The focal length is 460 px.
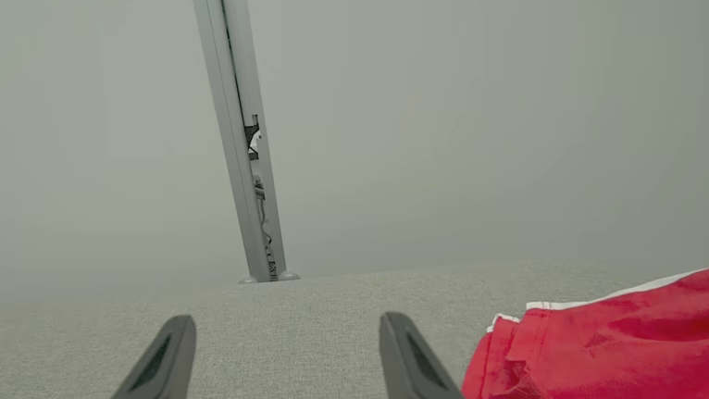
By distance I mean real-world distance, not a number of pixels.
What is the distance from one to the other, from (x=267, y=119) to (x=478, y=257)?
0.406 m

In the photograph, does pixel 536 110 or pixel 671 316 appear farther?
pixel 536 110

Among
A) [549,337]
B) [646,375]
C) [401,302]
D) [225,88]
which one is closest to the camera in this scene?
[646,375]

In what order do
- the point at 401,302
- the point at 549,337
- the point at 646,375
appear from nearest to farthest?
the point at 646,375 < the point at 549,337 < the point at 401,302

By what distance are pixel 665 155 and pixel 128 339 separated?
77.1cm

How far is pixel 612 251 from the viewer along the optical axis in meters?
0.785

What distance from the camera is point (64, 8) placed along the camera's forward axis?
0.594 meters

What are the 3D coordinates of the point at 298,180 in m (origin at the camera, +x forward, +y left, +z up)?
(0.722, 0.089, 0.030)

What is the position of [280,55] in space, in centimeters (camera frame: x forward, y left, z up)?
(65.5, 10.5, 20.2)

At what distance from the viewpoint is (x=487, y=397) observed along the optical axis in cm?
26.1

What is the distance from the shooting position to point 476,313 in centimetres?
37.8

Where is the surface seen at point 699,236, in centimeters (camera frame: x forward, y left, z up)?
(79.0, -53.6, -6.1)

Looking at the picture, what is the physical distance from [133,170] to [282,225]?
0.829 feet

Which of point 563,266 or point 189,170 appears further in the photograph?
point 189,170

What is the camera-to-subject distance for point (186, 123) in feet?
2.193

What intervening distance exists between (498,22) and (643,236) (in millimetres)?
413

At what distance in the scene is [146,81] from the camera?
2.099 ft

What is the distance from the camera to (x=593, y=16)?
66.9 centimetres

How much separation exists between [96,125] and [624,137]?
0.775 metres

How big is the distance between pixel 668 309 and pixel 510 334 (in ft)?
0.302

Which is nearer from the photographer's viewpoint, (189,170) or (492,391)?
(492,391)

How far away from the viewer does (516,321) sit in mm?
354

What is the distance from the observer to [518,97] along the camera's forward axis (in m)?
0.701
